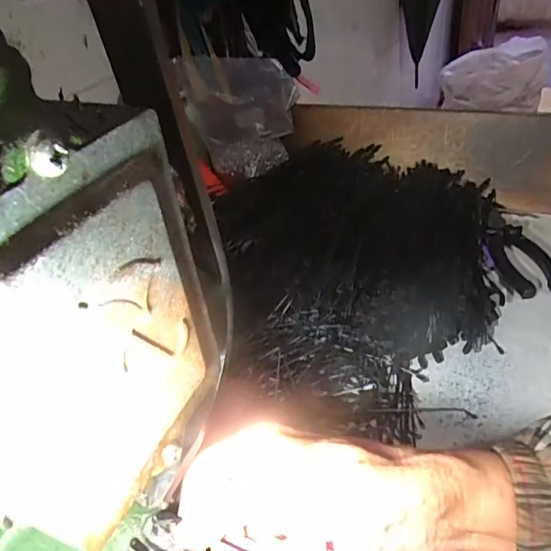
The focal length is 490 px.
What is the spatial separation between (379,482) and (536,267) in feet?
1.136

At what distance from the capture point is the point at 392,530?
224 millimetres

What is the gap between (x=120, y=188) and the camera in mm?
141

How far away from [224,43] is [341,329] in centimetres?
59.7

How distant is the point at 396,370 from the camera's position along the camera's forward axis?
0.393 m

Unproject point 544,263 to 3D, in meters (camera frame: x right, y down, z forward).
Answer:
(0.266, -0.012, 0.482)

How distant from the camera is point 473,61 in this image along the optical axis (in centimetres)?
235.5

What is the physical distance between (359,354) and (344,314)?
0.127ft

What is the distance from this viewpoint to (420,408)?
367 millimetres

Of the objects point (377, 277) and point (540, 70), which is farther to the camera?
point (540, 70)

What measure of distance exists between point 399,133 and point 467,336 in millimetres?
291

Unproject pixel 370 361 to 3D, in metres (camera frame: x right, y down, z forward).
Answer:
(0.077, 0.069, 0.395)

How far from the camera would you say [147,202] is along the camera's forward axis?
0.152m

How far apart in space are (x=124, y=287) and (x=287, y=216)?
44.4cm

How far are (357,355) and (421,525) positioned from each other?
182 mm

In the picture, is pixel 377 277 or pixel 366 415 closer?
pixel 366 415

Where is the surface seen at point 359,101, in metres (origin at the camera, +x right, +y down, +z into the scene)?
(0.458, -0.948, 2.657)

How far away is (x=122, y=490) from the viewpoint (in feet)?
0.555

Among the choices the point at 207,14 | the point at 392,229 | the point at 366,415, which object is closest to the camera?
the point at 366,415

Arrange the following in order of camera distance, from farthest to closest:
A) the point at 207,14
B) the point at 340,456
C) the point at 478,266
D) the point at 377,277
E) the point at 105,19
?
the point at 207,14
the point at 478,266
the point at 377,277
the point at 340,456
the point at 105,19

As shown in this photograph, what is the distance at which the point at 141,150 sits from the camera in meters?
0.151

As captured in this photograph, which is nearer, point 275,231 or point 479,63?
point 275,231

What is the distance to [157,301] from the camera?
164 mm
